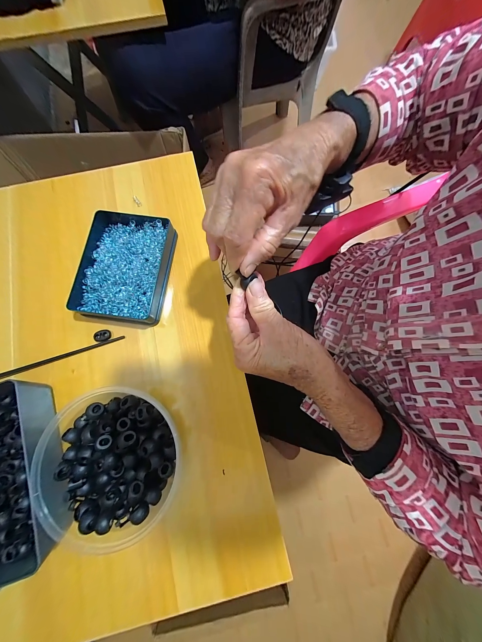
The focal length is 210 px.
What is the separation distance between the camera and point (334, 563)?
2.170 ft

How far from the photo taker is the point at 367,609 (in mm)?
622

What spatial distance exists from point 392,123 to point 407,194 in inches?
6.54

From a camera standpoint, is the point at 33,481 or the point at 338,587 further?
the point at 338,587

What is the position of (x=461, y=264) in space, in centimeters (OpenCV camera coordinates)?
(19.3, -4.9, 18.6)

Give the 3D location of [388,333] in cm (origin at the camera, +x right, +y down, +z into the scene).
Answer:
(15.4, 1.3, 22.1)

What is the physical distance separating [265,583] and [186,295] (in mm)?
347

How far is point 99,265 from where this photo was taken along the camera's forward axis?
28.7 cm

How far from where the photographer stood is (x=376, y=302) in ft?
0.877

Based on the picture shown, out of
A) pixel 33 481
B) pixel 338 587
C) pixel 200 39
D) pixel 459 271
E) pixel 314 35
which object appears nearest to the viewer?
pixel 459 271

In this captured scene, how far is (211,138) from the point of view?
942mm

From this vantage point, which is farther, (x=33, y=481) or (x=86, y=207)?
(x=86, y=207)

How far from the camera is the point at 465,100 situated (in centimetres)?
18.5

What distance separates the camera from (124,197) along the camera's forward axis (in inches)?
13.05

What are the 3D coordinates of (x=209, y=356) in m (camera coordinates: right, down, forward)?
(-0.043, 0.047, 0.286)

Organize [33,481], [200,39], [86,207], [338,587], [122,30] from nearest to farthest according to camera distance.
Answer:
[33,481]
[86,207]
[122,30]
[200,39]
[338,587]

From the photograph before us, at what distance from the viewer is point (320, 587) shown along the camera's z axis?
64.0cm

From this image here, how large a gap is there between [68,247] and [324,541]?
102.6cm

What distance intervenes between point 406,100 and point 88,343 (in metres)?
0.458

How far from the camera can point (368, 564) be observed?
65.2cm

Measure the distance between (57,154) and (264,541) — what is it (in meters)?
0.977

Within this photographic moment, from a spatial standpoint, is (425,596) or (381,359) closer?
(381,359)

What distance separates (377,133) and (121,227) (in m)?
0.332
